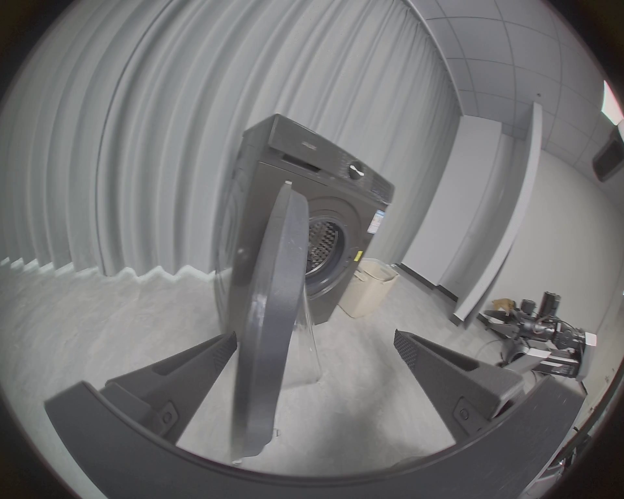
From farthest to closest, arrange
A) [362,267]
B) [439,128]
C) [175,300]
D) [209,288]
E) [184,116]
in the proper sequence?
[439,128], [362,267], [209,288], [175,300], [184,116]

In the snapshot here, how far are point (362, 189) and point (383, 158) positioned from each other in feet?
3.365

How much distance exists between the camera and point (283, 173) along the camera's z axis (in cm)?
41.4

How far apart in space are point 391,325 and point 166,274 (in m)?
1.576

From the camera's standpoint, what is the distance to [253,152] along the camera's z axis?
0.416m

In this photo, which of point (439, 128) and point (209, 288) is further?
point (439, 128)

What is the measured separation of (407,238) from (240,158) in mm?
2429

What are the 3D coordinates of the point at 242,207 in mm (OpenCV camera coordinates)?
(-184, -113, 427)

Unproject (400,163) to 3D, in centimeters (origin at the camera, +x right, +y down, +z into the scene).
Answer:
(88.3, -84.5, 143.5)

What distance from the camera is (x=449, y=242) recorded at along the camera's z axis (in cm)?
204.8

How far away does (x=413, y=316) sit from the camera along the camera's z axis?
1.379m

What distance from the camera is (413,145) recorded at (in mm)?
1401

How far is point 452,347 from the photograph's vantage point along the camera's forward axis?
42.62 inches

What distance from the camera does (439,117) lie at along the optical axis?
4.562 ft

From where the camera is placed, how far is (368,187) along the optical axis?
1.921 feet

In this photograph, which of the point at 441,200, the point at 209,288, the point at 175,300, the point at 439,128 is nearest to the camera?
the point at 175,300

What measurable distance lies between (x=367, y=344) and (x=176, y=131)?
1506mm

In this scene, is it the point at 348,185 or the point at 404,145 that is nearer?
the point at 348,185

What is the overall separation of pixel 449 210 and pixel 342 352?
249.6cm

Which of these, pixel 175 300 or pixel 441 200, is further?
pixel 441 200

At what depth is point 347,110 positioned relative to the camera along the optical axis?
87.3 cm

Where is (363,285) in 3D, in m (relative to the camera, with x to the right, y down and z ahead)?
(0.331, 0.227, 1.027)

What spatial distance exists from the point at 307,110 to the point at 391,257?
213.1 centimetres
